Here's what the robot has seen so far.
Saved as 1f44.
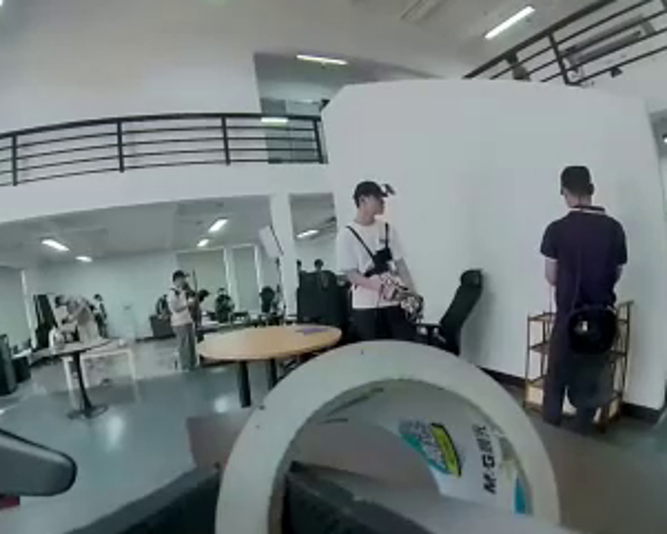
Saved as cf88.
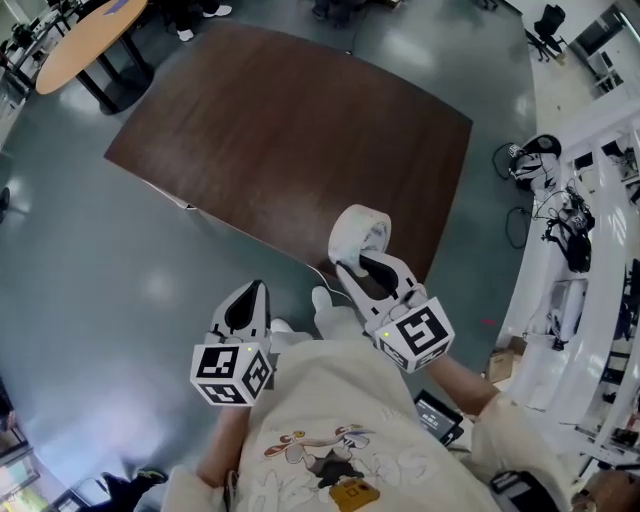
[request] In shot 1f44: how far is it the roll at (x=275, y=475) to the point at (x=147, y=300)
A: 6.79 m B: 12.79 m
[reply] A
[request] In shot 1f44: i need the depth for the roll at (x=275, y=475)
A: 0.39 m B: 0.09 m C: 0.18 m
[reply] B
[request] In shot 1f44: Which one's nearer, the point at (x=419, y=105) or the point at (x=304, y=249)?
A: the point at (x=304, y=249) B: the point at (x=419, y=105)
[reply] B
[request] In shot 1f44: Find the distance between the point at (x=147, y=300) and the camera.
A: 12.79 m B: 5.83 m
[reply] B
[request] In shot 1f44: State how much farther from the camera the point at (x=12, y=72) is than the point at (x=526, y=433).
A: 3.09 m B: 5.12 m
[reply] A
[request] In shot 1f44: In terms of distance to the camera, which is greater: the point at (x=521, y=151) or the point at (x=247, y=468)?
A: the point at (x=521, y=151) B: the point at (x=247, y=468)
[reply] A
